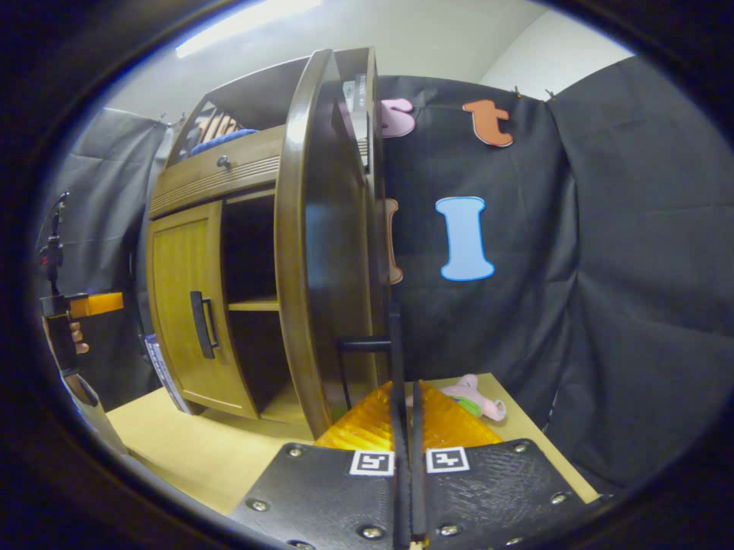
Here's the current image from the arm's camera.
which farther point (511, 428) vs point (408, 299):
point (408, 299)
the plush toy at (473, 393) camera depth (m):
0.444
camera-to-point (298, 166) distance (m):
0.123
depth of point (407, 249) (m):
0.734
depth to point (543, 338) (m):
0.668
